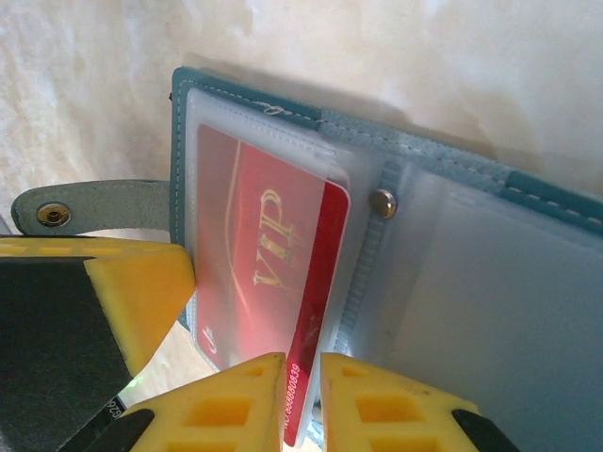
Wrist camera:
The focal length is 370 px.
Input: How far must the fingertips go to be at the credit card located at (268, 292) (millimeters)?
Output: 22 millimeters
